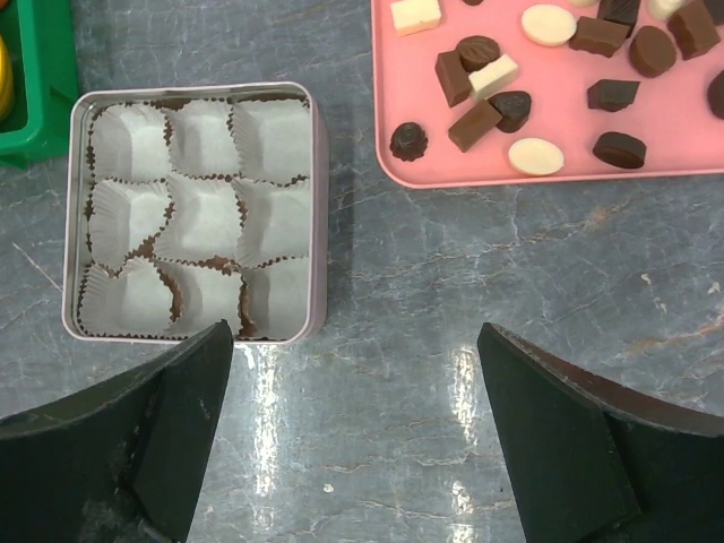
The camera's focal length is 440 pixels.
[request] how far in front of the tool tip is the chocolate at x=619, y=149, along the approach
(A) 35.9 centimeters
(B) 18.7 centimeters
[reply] (B) 18.7 centimeters
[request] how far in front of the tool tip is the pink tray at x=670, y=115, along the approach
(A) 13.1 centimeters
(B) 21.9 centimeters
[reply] (B) 21.9 centimeters
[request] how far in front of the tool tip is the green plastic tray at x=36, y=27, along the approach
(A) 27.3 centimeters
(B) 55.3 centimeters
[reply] (A) 27.3 centimeters
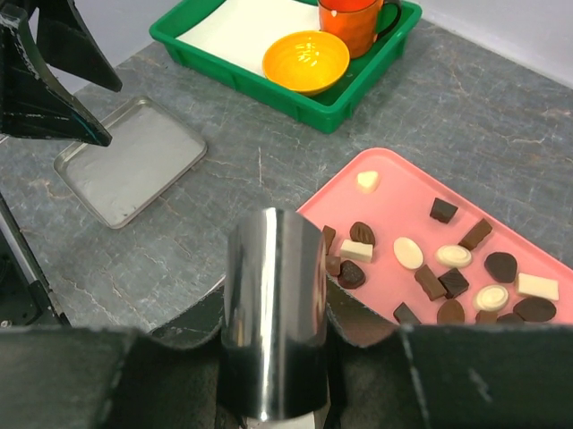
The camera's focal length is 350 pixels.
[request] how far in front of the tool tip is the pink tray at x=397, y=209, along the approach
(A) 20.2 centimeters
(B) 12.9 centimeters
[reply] (A) 20.2 centimeters
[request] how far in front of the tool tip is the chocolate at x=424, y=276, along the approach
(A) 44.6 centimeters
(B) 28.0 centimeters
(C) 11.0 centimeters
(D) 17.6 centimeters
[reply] (C) 11.0 centimeters
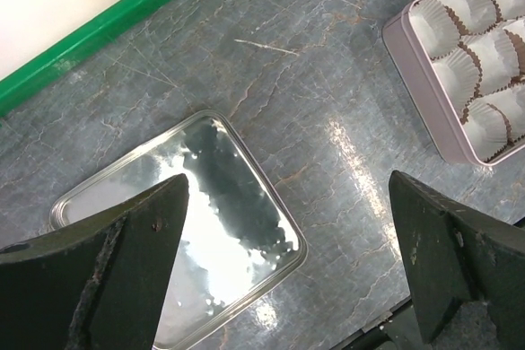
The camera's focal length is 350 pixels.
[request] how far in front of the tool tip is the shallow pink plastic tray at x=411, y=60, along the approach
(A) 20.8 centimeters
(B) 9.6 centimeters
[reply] (A) 20.8 centimeters
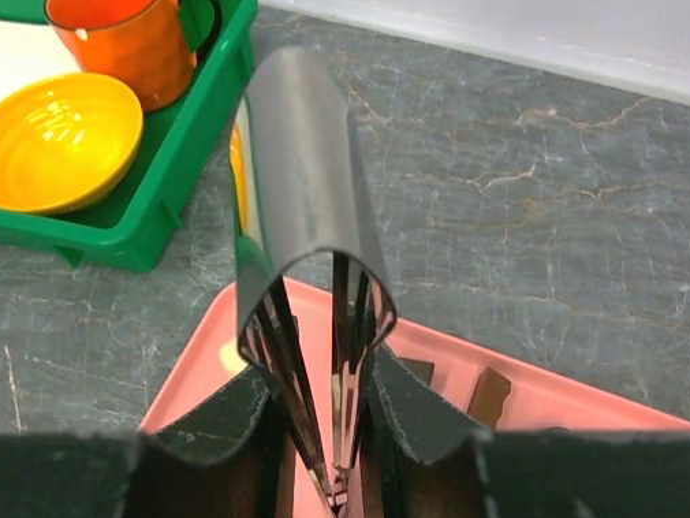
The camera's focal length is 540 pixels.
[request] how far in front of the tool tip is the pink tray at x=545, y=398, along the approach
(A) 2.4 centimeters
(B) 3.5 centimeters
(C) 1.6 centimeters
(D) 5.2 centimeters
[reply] (D) 5.2 centimeters
